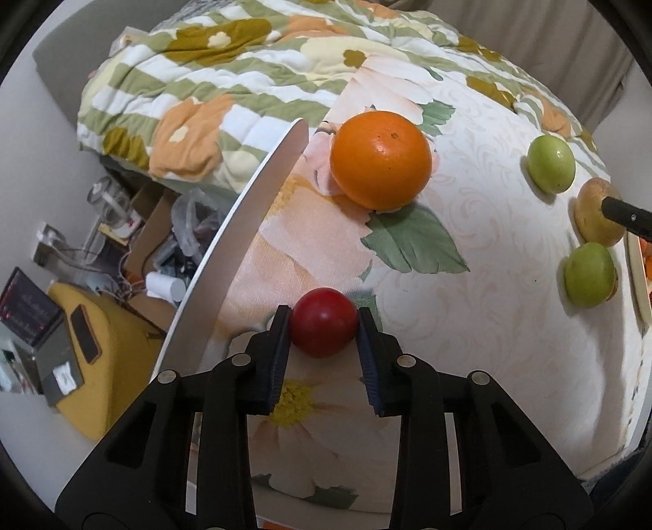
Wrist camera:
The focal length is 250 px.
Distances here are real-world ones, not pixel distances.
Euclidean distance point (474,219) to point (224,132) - 45.1 cm
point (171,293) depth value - 58.0 cm
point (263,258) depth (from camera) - 13.4 cm
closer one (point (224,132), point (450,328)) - point (450,328)
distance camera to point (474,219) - 15.2 cm
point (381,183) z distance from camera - 11.9 cm
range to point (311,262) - 13.7 cm
